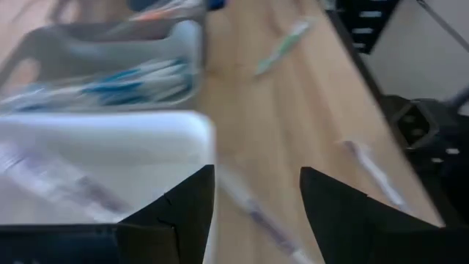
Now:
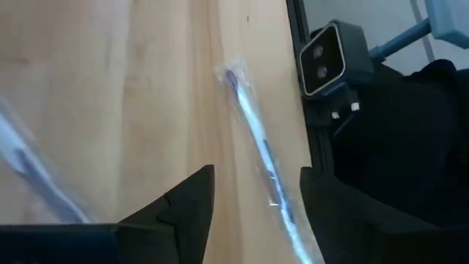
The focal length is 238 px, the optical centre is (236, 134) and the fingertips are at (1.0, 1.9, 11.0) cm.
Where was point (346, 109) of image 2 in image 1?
[445, 154]
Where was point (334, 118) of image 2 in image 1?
[437, 162]
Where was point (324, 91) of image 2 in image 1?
[423, 144]
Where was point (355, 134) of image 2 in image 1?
[460, 174]
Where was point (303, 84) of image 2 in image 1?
[405, 142]
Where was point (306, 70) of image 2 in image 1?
[403, 132]
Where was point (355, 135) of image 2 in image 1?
[460, 174]
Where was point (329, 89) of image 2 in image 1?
[427, 142]
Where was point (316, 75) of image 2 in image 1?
[412, 135]
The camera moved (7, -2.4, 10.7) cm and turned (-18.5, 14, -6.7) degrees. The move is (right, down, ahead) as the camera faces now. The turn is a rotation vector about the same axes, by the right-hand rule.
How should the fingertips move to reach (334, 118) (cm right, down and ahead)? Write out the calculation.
Match in image 1: (437, 162)
Lens distortion: small, but the shift is too small to rely on once the turn is undone
Depth ≈ 18.3 cm
Right of the camera = (x − centre x) × depth ÷ focal length = (334 − 236) × 18.3 ÷ 238 = 7.5 cm
Down from the camera = (y − centre y) × depth ÷ focal length = (118 − 134) × 18.3 ÷ 238 = -1.2 cm
Offset = (right, down, depth) − fingertips = (7.5, -1.2, 18.3) − (1.0, 1.9, 11.0) = (6.5, -3.1, 7.3) cm
Between the fingers? no
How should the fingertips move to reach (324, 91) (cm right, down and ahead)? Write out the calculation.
Match in image 1: (423, 144)
Lens distortion: small, but the shift is too small to rely on once the turn is undone
Depth ≈ 17.6 cm
Right of the camera = (x − centre x) × depth ÷ focal length = (324 − 236) × 17.6 ÷ 238 = 6.5 cm
Down from the camera = (y − centre y) × depth ÷ focal length = (91 − 134) × 17.6 ÷ 238 = -3.2 cm
Offset = (right, down, depth) − fingertips = (6.5, -3.2, 17.6) − (1.0, 1.9, 11.0) = (5.5, -5.1, 6.6) cm
Between the fingers? no
